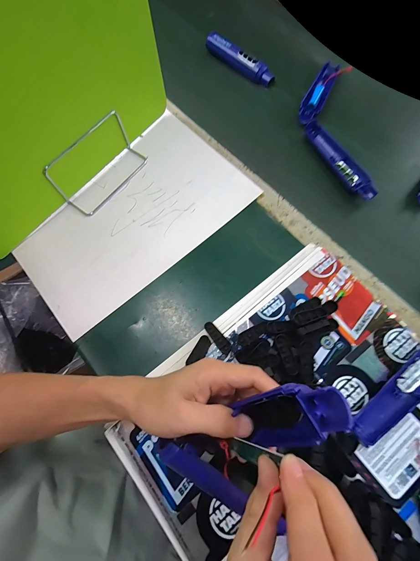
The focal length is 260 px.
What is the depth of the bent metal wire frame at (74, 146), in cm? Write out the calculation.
Opposite edges: (53, 188), (124, 128)
True size ≈ 15.0 cm
Size in pixels = √((124 − 53)² + (188 − 128)²) = 93 px
Distance = focal length × true size / size in pixels = 260 × 15.0 / 93 = 41.9 cm
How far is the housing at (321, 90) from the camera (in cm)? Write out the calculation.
Opposite edges: (333, 66), (300, 124)
True size ≈ 12.8 cm
Size in pixels = √((333 − 300)² + (124 − 66)²) = 67 px
Distance = focal length × true size / size in pixels = 260 × 12.8 / 67 = 49.7 cm
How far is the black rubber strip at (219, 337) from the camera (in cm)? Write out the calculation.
Opposite edges: (205, 323), (230, 352)
True size ≈ 5.1 cm
Size in pixels = √((230 − 205)² + (352 − 323)²) = 38 px
Distance = focal length × true size / size in pixels = 260 × 5.1 / 38 = 34.9 cm
